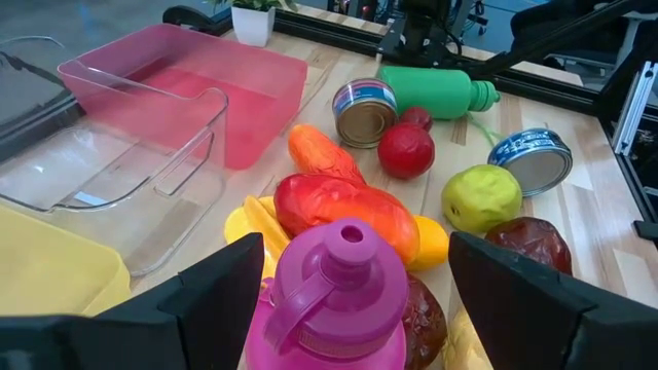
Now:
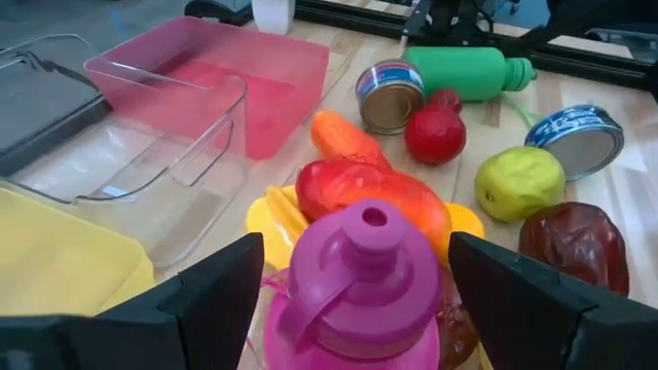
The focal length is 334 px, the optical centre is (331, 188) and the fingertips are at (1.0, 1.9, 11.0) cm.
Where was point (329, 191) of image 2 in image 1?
[307, 204]
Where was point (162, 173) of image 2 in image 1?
[144, 182]
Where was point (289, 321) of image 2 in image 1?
[275, 325]
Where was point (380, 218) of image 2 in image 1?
[356, 235]
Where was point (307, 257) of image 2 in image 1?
[291, 268]
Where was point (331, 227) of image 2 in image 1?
[313, 241]
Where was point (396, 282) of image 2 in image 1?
[369, 290]
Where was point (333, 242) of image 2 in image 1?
[314, 254]
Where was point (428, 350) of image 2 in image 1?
[395, 352]
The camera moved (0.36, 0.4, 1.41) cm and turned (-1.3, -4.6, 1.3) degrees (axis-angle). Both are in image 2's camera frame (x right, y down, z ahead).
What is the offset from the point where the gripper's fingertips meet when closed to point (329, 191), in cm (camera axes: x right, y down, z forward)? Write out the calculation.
Match in image 1: (307, 204)
Lens distortion: small
Without the rotation = (307, 204) rotated by (1.3, 4.6, -1.3) degrees = (334, 197)
Shift in y = 197 − 191 = 6 px, too small to triangulate
Depth ≈ 23.4 cm
Right of the camera = (x − centre x) × depth / focal length = (329 − 331) × 23.4 / 334 = -0.1 cm
Down from the camera = (y − centre y) × depth / focal length = (191 − 188) × 23.4 / 334 = 0.2 cm
Offset = (right, down, depth) − fingertips = (-0.1, 0.2, 23.4) − (1.0, 1.9, 11.0) = (-1.1, -1.7, 12.4) cm
Would closing now pinch that exact spot? no
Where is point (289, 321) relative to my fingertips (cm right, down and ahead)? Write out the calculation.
Match in image 1: (275, 325)
Lens distortion: small
Without the rotation = (275, 325) rotated by (1.3, 4.6, -1.3) degrees = (306, 316)
Shift in x = 306 − 289 = 17 px
Pixels from centre = 306 − 331 = -25 px
Depth = (focal length × move right − pixels from centre × move ahead) / shift = (334 × 0.36 − (-25) × 1.41) / 17 = (120.24 − (-35.25)) / 17 = 155.49 / 17 = 9.1 cm
Right of the camera = (x − centre x) × depth / focal length = (289 − 331) × 9.1 / 334 = -1.1 cm
Down from the camera = (y − centre y) × depth / focal length = (321 − 188) × 9.1 / 334 = 3.6 cm
Offset = (right, down, depth) − fingertips = (-1.1, 3.6, 9.1) − (1.0, 1.9, 11.0) = (-2.1, 1.7, -1.9) cm
Would closing now pinch that exact spot? maybe
